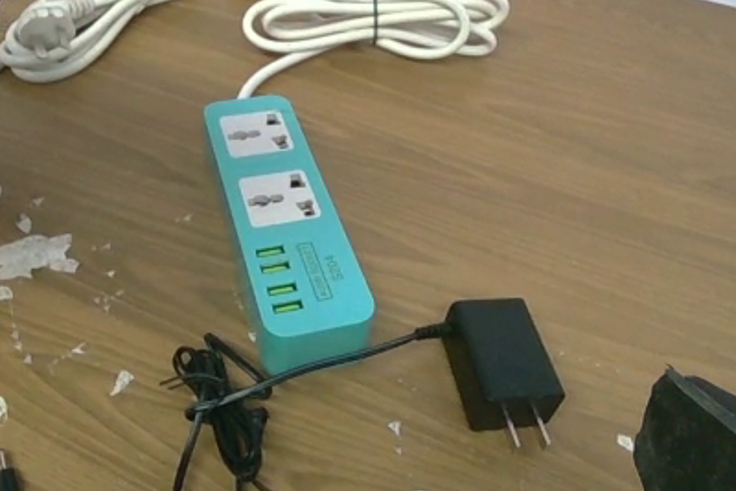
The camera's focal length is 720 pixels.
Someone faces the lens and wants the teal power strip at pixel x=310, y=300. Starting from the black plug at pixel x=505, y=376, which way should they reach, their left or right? Right.
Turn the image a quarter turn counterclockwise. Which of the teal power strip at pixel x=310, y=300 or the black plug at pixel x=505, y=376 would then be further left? The teal power strip.
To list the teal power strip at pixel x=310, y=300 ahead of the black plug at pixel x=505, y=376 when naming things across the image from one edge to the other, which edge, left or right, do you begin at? Left.
